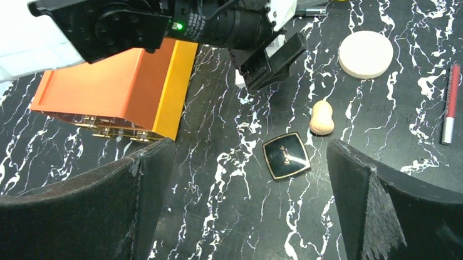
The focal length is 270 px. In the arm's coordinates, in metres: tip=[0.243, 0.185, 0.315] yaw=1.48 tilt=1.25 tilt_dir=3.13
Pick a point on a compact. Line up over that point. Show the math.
Compact: pixel (286, 156)
Going straight down, the gripper lands at: (301, 190)
Error right in the picture ≈ -0.019 m
Error up in the picture ≈ 0.052 m
Picture right, in the arm's axes = (cos(yaw), sin(yaw)) = (cos(1.48), sin(1.48)) = (0.091, 0.996)
Picture up, in the arm's axes = (-sin(yaw), cos(yaw)) = (-0.996, 0.091)
Move = error right * picture right + error up * picture up = -0.019 * (0.091, 0.996) + 0.052 * (-0.996, 0.091) = (-0.054, -0.014) m
New position = tip + move = (0.243, 0.185) + (-0.054, -0.014) = (0.189, 0.171) m
Length of the move = sqrt((-0.054)^2 + (-0.014)^2) = 0.056 m
Lined up to begin with (within 0.02 m)? 0.056 >= 0.02, so no
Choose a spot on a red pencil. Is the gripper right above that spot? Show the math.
Red pencil: pixel (450, 103)
Going straight down, the gripper lands at: (301, 190)
Error right in the picture ≈ 0.234 m
Error up in the picture ≈ 0.120 m
Picture right, in the arm's axes = (cos(yaw), sin(yaw)) = (cos(1.48), sin(1.48)) = (0.091, 0.996)
Picture up, in the arm's axes = (-sin(yaw), cos(yaw)) = (-0.996, 0.091)
Move = error right * picture right + error up * picture up = 0.234 * (0.091, 0.996) + 0.120 * (-0.996, 0.091) = (-0.098, 0.244) m
New position = tip + move = (0.243, 0.185) + (-0.098, 0.244) = (0.145, 0.429) m
Length of the move = sqrt((-0.098)^2 + 0.244^2) = 0.263 m
Lined up (within 0.02 m)? 0.263 >= 0.02, so no
